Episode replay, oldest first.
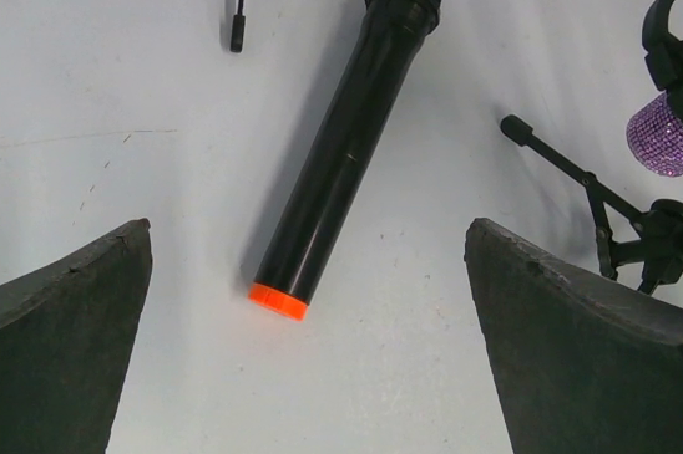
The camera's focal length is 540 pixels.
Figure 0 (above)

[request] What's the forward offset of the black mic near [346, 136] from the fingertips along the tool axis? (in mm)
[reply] 131 mm
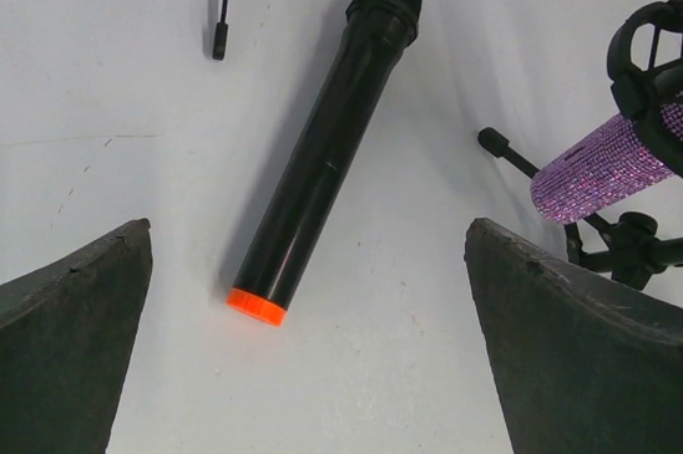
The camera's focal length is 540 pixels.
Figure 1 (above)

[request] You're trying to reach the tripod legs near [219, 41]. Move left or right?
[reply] Left
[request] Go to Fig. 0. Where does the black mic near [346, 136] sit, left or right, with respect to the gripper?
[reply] Right
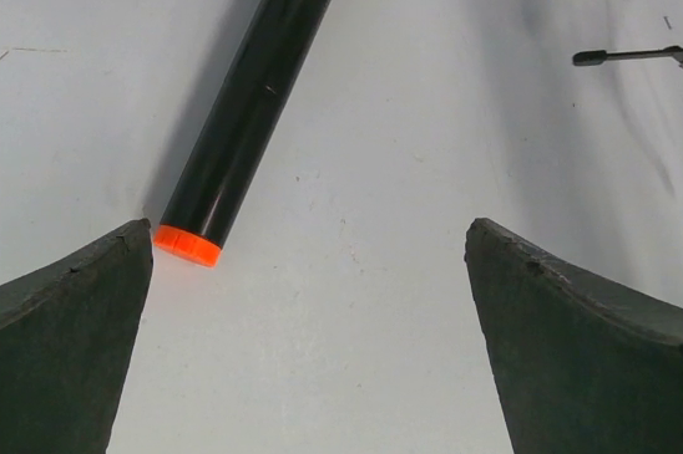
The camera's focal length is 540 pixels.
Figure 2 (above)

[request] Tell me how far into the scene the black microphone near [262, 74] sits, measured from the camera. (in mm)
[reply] 281 mm
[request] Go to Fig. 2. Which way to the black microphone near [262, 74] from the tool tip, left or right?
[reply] Left
